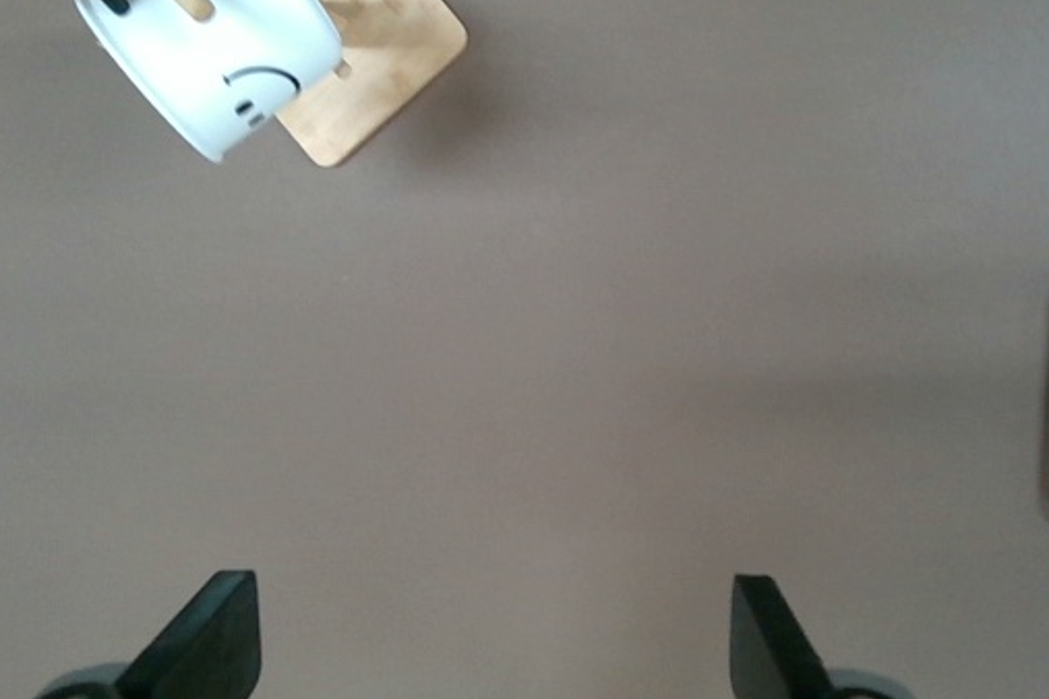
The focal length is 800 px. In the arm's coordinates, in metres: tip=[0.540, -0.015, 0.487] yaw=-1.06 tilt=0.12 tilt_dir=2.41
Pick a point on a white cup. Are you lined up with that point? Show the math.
White cup: pixel (224, 73)
Going straight down, the gripper lands at: (601, 314)
Gap right in the picture ~ -0.156 m
Gap up in the picture ~ 0.149 m
Picture right, in the arm's axes = (cos(yaw), sin(yaw)) = (cos(-1.06), sin(-1.06)) = (0.489, -0.872)
Picture up, in the arm's axes = (-sin(yaw), cos(yaw)) = (0.872, 0.489)
Move = gap right * picture right + gap up * picture up = -0.156 * (0.489, -0.872) + 0.149 * (0.872, 0.489) = (0.054, 0.209) m
Target = tip + move = (0.540, -0.015) + (0.054, 0.209) = (0.594, 0.194) m
Distance to move = sqrt(0.054**2 + 0.209**2) = 0.216 m
Lined up (within 0.02 m)? 0.216 >= 0.02, so no
